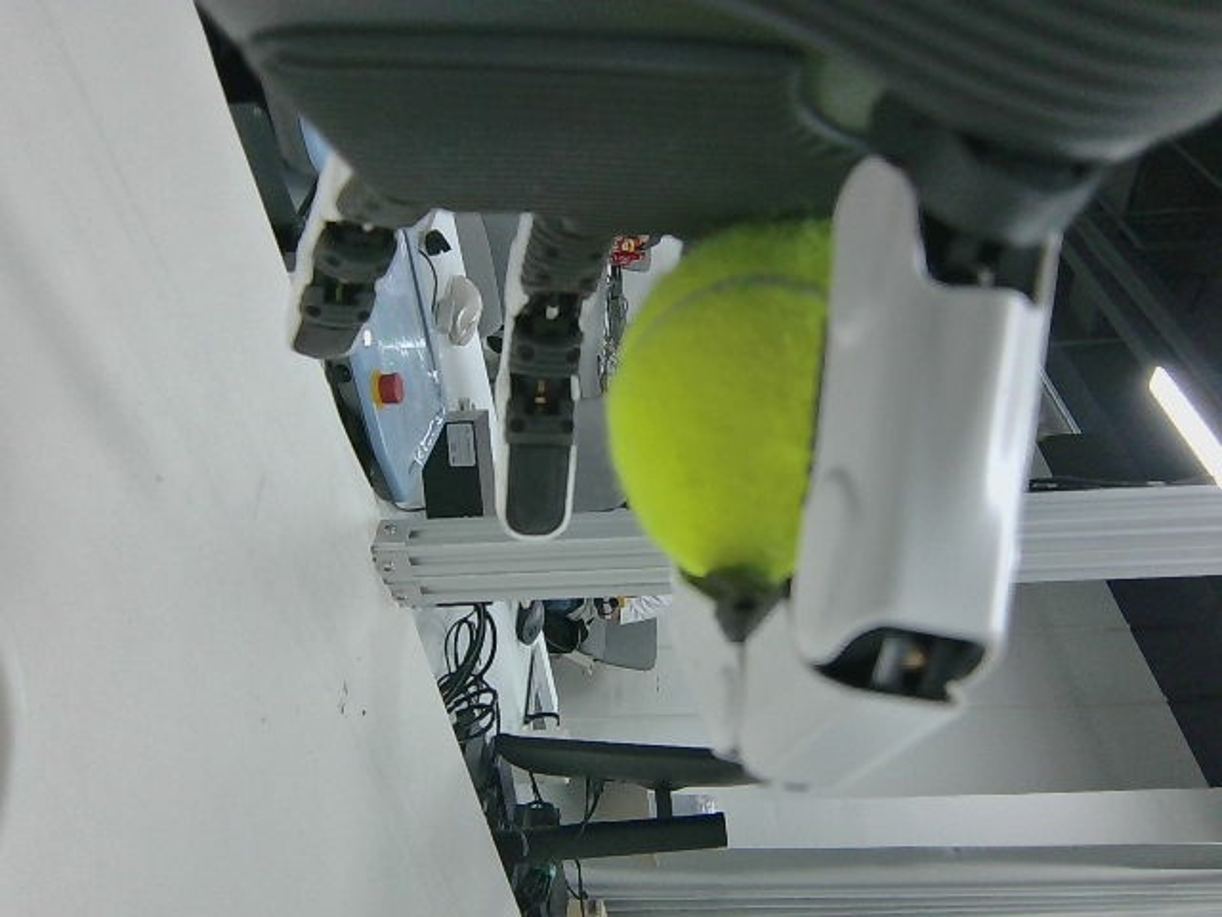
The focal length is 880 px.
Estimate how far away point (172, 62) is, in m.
0.42
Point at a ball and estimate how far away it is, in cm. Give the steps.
Location: (736, 409)
Opposite edges: (694, 575), (731, 230)
Apparent size = sqrt((731 - 694)^2 + (575 - 230)^2) = 347 px
Real size: about 4.5 cm
Distance from the camera = focal length * real size / apparent size = 880 * 4.5 / 347 = 11.4 cm
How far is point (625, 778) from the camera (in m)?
0.96
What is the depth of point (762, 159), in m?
0.10
